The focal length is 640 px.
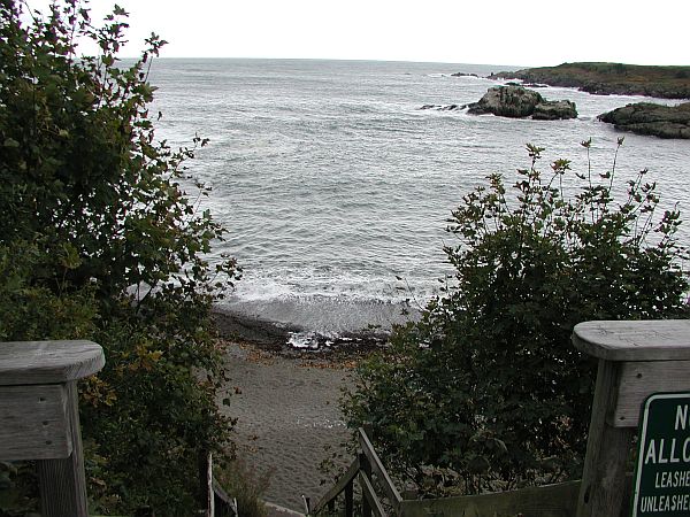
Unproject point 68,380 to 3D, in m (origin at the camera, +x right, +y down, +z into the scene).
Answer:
(-0.79, 0.35, 1.82)

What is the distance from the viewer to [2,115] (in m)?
5.16

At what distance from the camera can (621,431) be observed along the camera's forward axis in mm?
2141

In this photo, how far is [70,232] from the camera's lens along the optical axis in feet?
19.0

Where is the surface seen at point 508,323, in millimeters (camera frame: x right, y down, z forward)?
(1489, 590, 5770)

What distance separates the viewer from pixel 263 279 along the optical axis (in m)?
22.5

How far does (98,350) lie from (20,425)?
0.96 ft

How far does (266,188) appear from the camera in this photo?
37312mm

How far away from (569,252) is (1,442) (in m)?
5.14

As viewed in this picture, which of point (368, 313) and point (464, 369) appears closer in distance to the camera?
point (464, 369)

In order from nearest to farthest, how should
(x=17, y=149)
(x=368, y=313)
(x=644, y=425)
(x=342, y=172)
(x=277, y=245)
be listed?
1. (x=644, y=425)
2. (x=17, y=149)
3. (x=368, y=313)
4. (x=277, y=245)
5. (x=342, y=172)

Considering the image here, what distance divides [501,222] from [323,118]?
71.7 m

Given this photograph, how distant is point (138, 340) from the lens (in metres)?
4.92

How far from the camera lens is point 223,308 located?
19625 mm

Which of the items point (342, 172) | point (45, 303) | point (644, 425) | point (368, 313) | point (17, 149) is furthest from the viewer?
point (342, 172)

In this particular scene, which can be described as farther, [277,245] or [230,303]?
[277,245]

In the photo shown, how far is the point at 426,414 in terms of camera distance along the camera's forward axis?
566cm

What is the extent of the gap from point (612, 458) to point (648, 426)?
0.21m

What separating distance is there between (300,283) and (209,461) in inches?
646

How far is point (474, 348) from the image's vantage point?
6.11 meters

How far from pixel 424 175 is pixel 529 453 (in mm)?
38319

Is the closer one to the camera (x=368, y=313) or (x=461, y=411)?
(x=461, y=411)

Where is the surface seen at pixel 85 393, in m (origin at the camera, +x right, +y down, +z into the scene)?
(-1.63, 0.85, 4.00)
